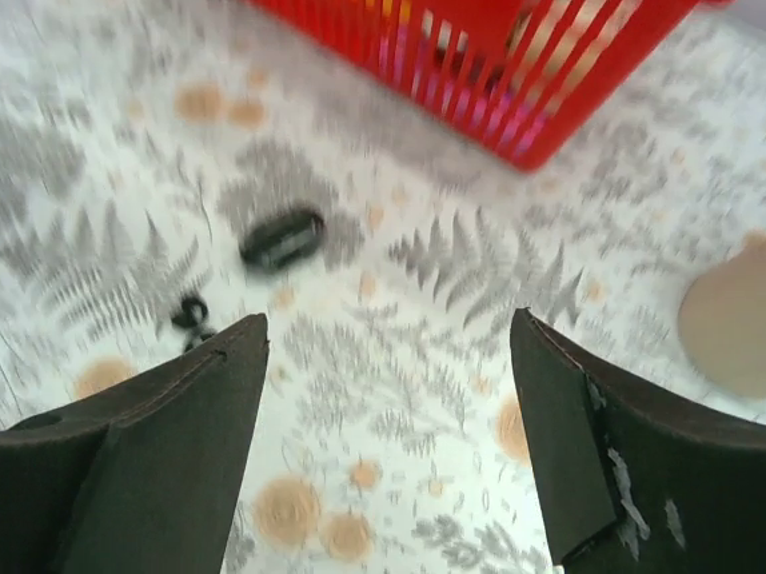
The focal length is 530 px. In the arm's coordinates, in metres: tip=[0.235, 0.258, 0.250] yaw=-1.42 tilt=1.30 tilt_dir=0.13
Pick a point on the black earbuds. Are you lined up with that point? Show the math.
Black earbuds: at (190, 314)
Where the gripper would land if it went straight down: (365, 425)
Error right in the picture: about -0.126 m
Error up in the picture: about 0.072 m
Picture right, in the arm's axes = (cos(yaw), sin(yaw)) = (cos(-1.42), sin(-1.42)) = (0.150, -0.989)
Picture up, in the arm's axes = (-sin(yaw), cos(yaw)) = (0.989, 0.150)
Move = error right * picture right + error up * picture up = -0.126 * (0.150, -0.989) + 0.072 * (0.989, 0.150) = (0.052, 0.135) m
New position = tip + move = (0.235, 0.258) + (0.052, 0.135) = (0.287, 0.393) m
Distance to move = sqrt(0.052^2 + 0.135^2) = 0.145 m
Lined up (within 0.02 m)? 0.145 >= 0.02, so no
